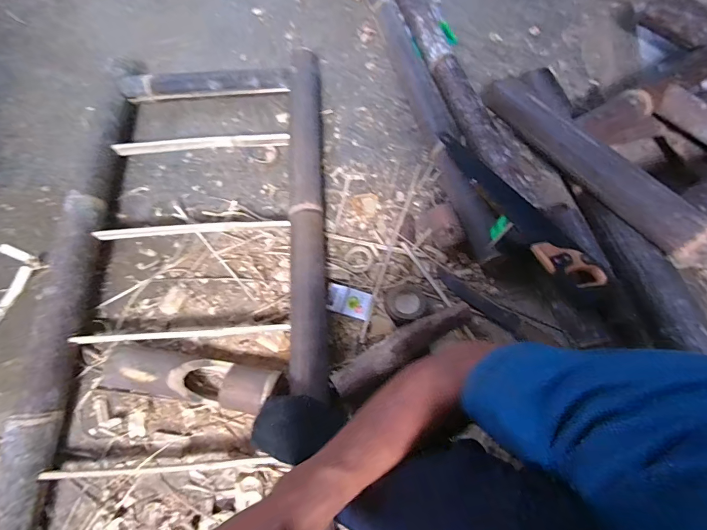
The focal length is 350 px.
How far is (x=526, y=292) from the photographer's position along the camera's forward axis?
0.713 meters

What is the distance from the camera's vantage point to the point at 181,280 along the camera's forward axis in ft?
2.466

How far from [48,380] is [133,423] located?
161 mm

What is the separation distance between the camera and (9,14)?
3.305ft

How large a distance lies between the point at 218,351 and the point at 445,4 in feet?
3.591

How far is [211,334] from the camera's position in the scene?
27.98 inches

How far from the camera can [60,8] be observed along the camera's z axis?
1.028 metres

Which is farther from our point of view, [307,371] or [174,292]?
[174,292]

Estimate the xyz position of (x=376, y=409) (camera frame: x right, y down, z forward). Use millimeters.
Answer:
(22, 140, 343)

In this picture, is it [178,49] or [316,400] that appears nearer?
[316,400]

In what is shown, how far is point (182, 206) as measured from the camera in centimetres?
80.5

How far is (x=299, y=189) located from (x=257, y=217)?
0.415 feet

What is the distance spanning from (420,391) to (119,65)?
1.040 m

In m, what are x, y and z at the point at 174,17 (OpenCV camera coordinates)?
(-0.510, -0.706, 1.012)

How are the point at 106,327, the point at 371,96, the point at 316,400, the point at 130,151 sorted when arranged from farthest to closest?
the point at 371,96 > the point at 130,151 > the point at 106,327 > the point at 316,400

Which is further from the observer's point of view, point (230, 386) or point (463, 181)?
point (463, 181)

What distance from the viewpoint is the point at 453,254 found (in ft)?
2.513

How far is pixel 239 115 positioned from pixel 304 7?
0.431 m

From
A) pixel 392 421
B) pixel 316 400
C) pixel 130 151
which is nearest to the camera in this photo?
pixel 392 421

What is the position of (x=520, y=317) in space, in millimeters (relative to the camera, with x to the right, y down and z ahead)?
(330, 104, 700)

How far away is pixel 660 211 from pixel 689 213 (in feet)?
0.117

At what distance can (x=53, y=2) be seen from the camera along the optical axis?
1035 millimetres

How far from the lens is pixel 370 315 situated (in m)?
0.710
